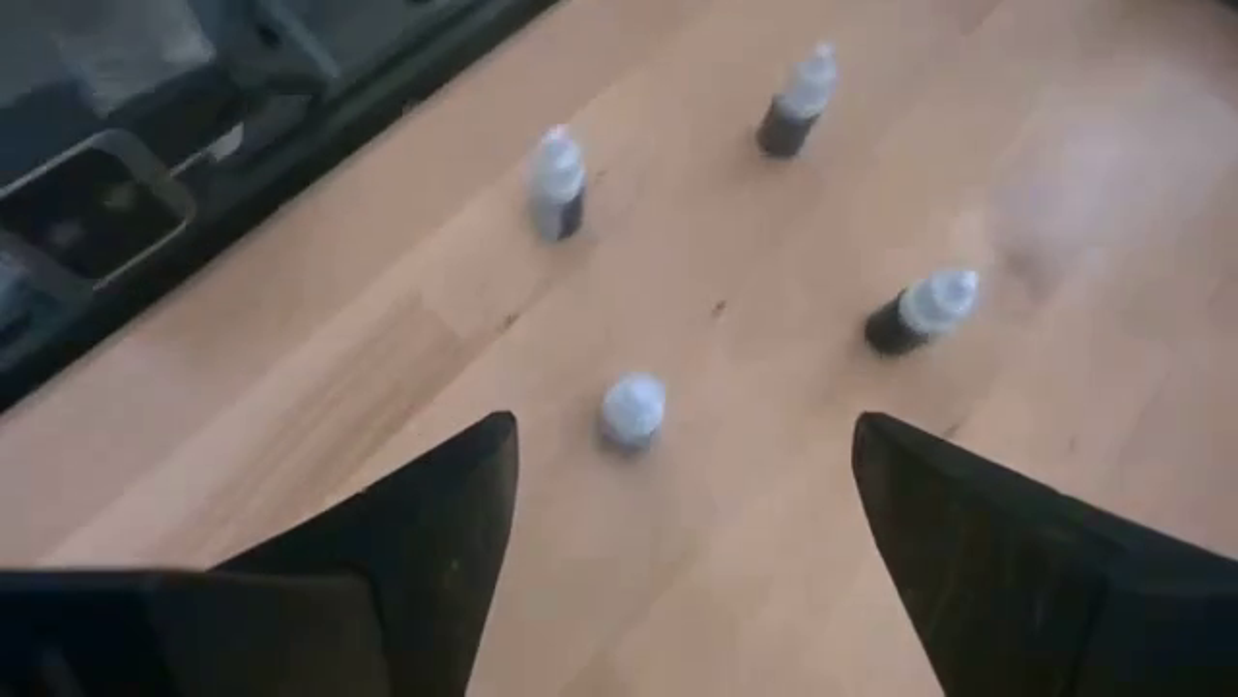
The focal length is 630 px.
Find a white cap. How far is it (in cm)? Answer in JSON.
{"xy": [939, 301], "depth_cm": 19.6}
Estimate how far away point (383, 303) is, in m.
0.22
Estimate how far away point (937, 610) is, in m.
0.08
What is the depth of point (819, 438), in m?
0.22
